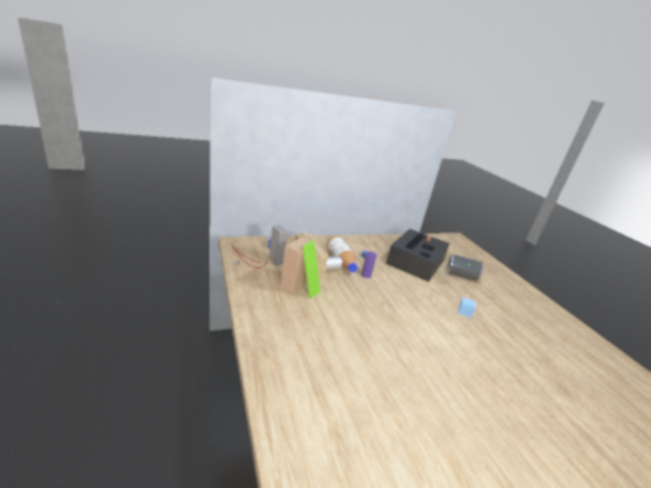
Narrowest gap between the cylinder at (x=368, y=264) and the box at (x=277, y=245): 25.8 cm
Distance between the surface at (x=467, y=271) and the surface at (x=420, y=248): 17.7 cm
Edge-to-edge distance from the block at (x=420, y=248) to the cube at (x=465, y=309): 13.8 cm
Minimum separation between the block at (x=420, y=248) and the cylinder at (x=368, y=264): 10.5 cm
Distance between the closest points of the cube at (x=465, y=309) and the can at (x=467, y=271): 17.1 cm
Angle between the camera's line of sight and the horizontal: 27 degrees
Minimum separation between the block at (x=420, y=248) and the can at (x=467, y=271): 2.0 cm
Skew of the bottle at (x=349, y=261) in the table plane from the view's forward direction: 25 degrees
